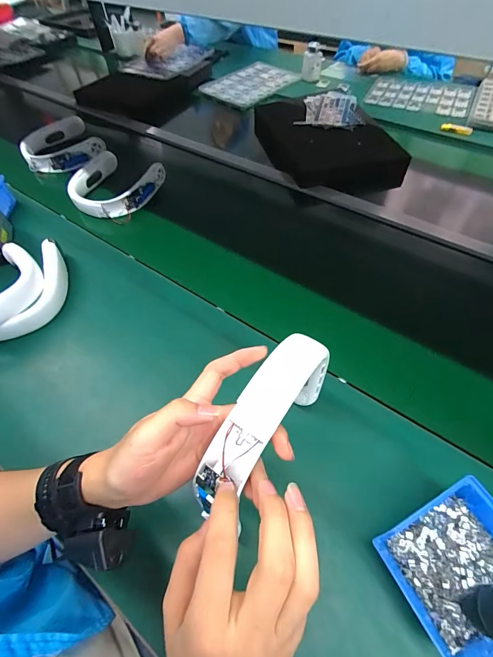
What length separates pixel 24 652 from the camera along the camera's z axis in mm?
267

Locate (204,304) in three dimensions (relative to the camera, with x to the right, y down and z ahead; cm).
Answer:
(-7.8, -4.5, 60.9)

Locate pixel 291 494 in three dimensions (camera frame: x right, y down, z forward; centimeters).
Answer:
(3.1, 11.6, 23.0)

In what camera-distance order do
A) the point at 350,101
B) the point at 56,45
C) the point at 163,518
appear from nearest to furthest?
the point at 163,518 → the point at 350,101 → the point at 56,45

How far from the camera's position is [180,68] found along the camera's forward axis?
1.260 m

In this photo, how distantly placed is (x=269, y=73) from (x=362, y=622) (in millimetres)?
1611

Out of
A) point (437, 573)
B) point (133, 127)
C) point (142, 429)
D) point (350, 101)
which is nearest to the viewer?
point (142, 429)

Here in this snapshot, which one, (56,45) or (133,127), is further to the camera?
(56,45)

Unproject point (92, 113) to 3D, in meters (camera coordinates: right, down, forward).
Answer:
(-0.549, -0.770, 1.177)

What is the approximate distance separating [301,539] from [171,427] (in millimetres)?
120

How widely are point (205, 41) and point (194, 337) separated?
1.379 meters

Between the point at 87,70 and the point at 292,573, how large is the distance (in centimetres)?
215.2

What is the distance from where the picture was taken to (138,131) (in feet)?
3.696

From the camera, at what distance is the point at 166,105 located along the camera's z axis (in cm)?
120.5

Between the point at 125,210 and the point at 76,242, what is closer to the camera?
the point at 76,242

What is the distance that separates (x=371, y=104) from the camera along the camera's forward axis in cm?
112.0

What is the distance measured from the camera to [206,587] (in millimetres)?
201

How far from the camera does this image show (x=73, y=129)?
1026mm

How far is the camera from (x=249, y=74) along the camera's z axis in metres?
1.288

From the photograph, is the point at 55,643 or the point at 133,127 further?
the point at 133,127

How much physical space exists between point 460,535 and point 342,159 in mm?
857

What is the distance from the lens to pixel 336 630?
13.83 inches

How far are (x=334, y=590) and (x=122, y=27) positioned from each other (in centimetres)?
198.1
